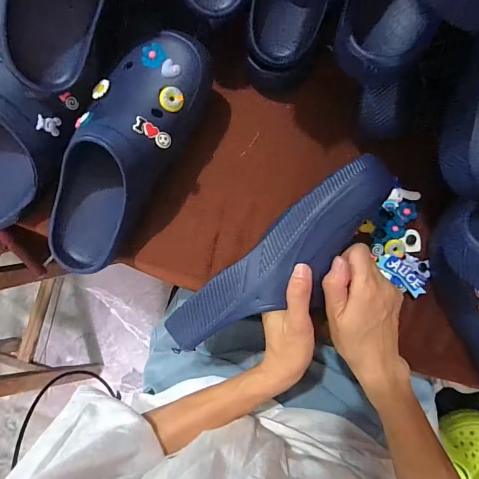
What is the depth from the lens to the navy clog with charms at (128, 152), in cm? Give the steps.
Opposite edges: (189, 35), (53, 257)
Physical size parallel to the image plane: about 28.6 cm
Apparent size = sqrt((189 - 53)^2 + (257 - 35)^2) = 260 px
Focal length: about 350 px
Depth = focal length * physical size / apparent size = 350 * 28.6 / 260 = 38.5 cm
